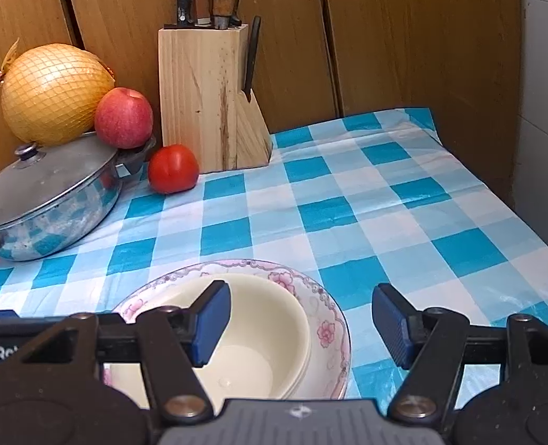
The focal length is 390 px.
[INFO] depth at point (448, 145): 0.676 metres
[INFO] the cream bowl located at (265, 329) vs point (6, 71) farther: Point (6, 71)
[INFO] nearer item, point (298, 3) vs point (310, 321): Point (310, 321)
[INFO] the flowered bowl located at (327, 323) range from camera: 0.244 metres
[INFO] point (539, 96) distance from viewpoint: 0.575 metres
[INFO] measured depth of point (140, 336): 0.086 metres
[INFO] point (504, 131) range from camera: 0.668 metres
